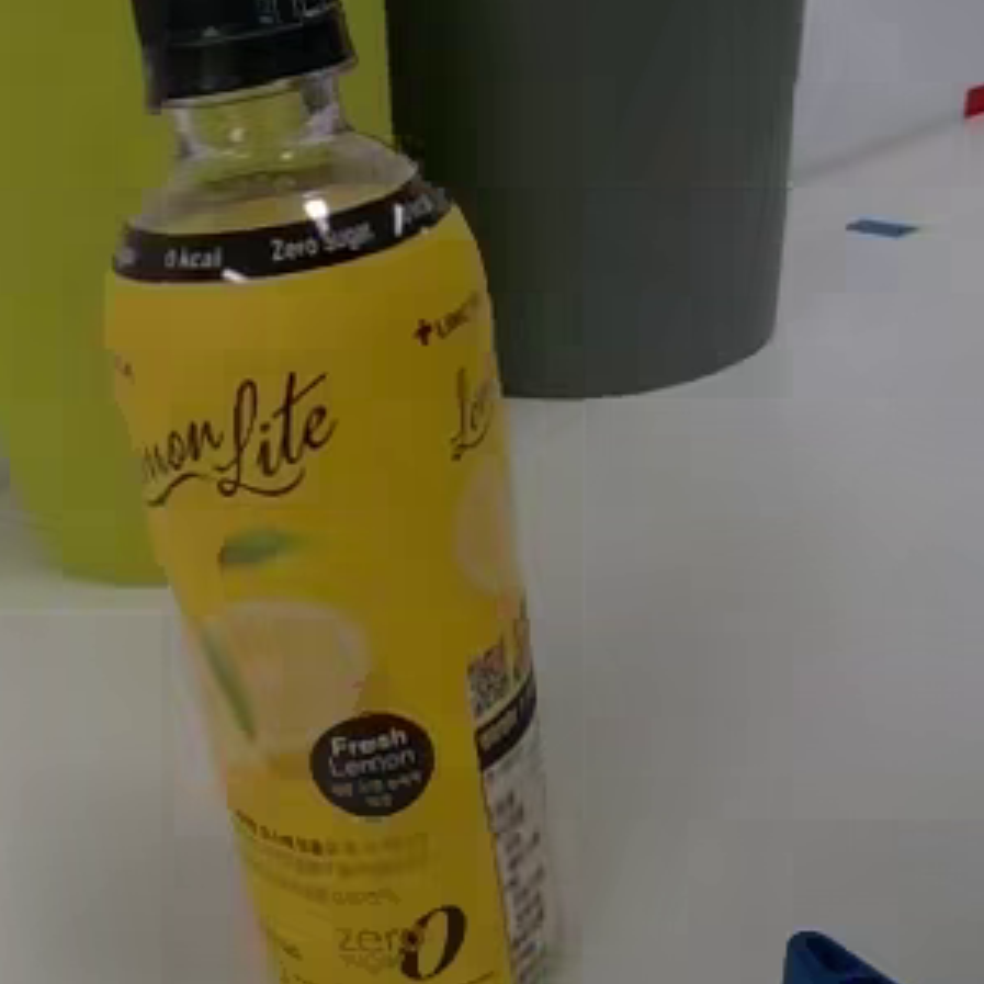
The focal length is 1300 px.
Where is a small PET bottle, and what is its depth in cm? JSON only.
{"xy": [340, 577], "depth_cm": 20.2}
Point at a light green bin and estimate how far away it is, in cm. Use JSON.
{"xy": [77, 182], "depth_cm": 38.8}
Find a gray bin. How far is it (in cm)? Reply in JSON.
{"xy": [603, 51], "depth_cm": 47.6}
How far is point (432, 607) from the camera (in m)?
0.21
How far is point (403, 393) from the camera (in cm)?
19.1
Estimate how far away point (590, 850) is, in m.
0.31
